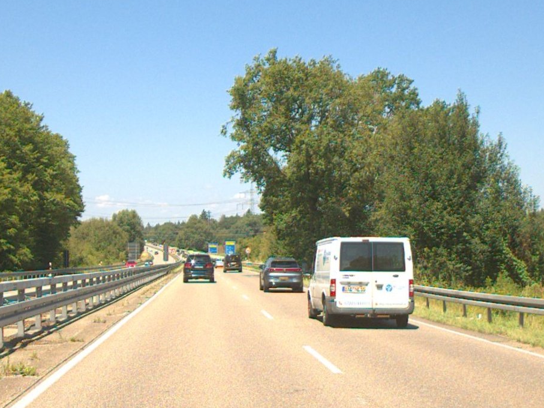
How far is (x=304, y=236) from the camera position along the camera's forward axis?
75180 mm

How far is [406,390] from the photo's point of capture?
37.9 feet

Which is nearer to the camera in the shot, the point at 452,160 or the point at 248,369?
the point at 248,369

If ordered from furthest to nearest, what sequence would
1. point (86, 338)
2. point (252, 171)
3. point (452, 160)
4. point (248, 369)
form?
point (252, 171)
point (452, 160)
point (86, 338)
point (248, 369)

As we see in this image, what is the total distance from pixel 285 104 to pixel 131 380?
61616mm

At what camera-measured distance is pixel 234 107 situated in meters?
73.7

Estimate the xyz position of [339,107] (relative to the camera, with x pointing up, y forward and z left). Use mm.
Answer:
(7148, 75898, -5178)

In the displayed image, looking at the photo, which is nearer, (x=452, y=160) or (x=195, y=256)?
(x=452, y=160)

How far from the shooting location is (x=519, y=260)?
4367 centimetres

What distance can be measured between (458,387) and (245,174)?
66989 mm

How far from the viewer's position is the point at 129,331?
21.0 meters

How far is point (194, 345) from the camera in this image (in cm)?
1762

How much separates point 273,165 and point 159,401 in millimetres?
66993

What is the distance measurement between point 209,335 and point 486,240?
1009 inches

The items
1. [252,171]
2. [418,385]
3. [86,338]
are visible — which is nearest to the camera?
[418,385]

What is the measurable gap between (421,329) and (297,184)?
2167 inches

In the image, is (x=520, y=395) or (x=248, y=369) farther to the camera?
(x=248, y=369)

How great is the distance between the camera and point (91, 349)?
54.8 ft

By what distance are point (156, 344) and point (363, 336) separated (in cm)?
486

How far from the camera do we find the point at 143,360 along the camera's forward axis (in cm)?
1480

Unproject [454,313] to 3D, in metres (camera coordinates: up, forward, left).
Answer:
(-2.98, 27.85, -5.20)

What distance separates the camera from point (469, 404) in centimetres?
1056

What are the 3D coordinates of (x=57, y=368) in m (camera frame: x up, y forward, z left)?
(-2.22, 13.51, 3.03)
